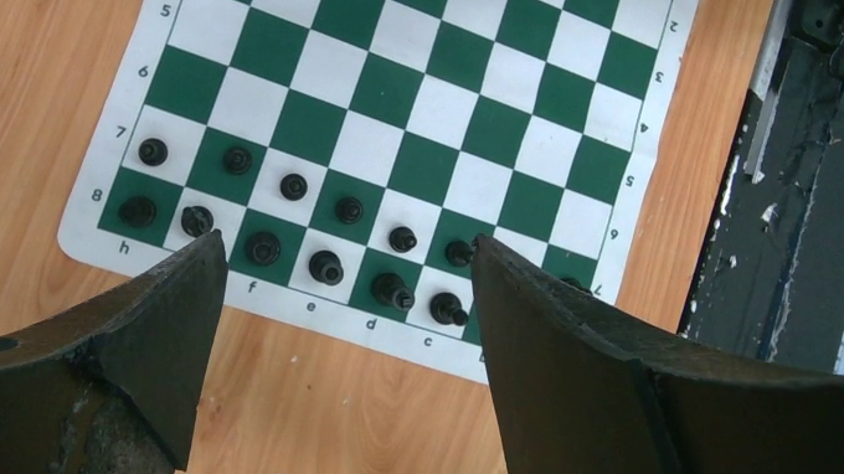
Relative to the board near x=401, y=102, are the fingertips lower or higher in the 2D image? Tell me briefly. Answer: The fingertips are lower in the 2D image.
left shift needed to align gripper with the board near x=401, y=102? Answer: nope
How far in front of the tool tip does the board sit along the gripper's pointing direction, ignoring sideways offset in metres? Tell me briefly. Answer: About 0.164 m.
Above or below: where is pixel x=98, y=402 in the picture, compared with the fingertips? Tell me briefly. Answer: Pixel x=98, y=402 appears below the fingertips in the picture.
